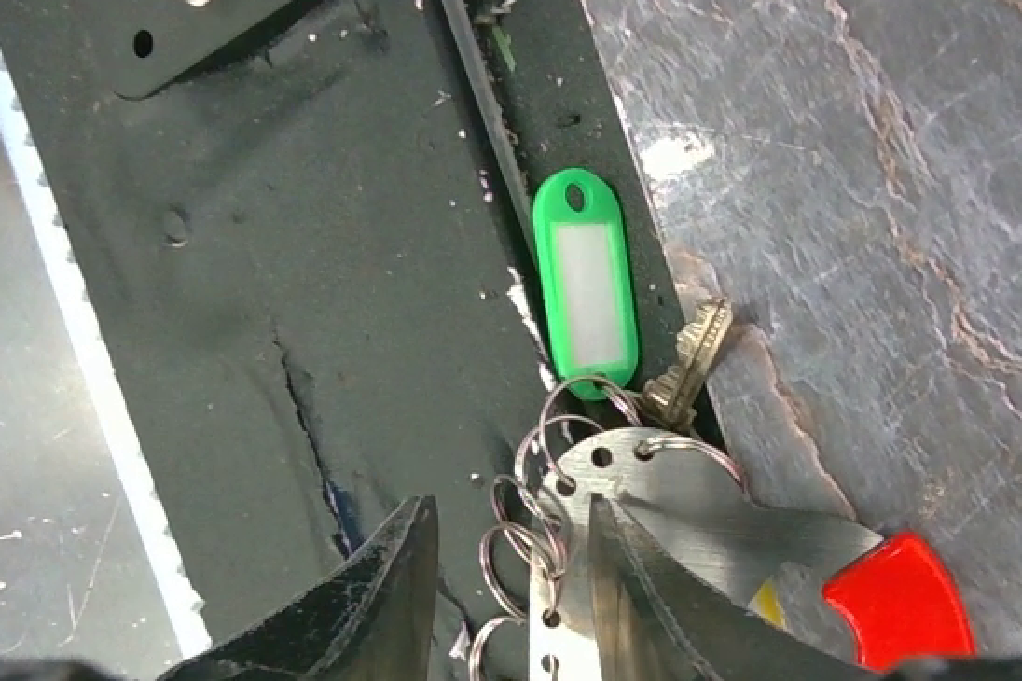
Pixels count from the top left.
- Was the camera aimed too far left to have the key at (672, 392) centred?
- Yes.
- If y grows downward from the top of the photo, does the green tag at (577, 222) have a smaller y than the key at (672, 392)?
- Yes.
